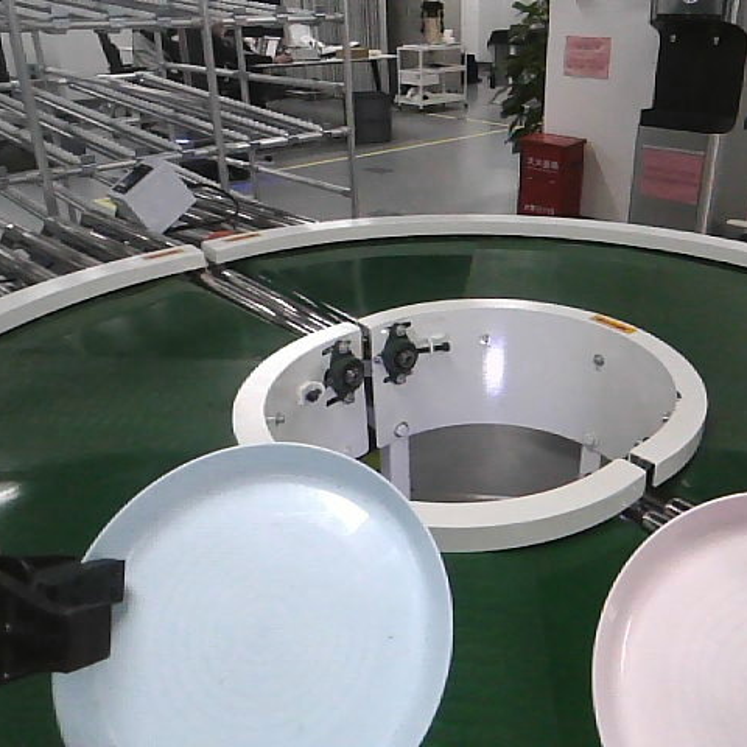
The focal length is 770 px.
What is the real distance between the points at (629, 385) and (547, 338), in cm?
17.0
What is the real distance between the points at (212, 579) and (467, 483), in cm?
187.0
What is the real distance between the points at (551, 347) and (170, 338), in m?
0.640
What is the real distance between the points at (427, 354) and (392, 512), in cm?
89.9
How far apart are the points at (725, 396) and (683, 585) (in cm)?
76.0
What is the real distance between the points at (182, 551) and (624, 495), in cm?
54.5
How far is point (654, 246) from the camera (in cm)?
167.8
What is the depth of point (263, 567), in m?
0.394
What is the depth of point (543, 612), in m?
0.718
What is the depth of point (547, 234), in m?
1.764
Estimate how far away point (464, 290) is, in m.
1.481
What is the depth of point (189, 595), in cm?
38.6
